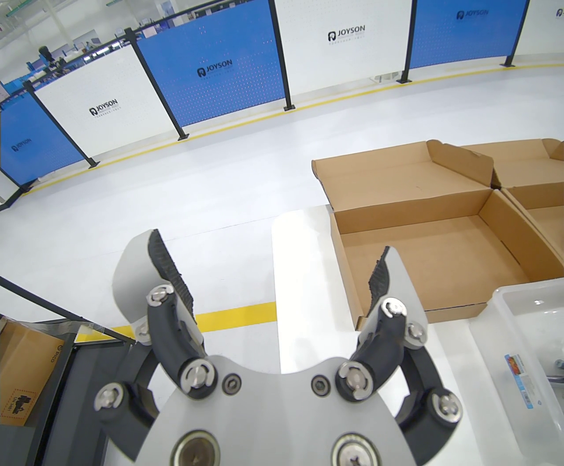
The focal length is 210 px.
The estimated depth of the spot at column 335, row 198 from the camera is 0.47 metres.
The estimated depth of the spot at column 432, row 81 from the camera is 2.26 metres.
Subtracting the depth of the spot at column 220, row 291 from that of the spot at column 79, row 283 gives 0.25 metres.
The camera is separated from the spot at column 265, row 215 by 1.47 metres.
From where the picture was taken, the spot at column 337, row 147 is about 1.76 metres away.
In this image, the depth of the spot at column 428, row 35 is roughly 2.01 metres.
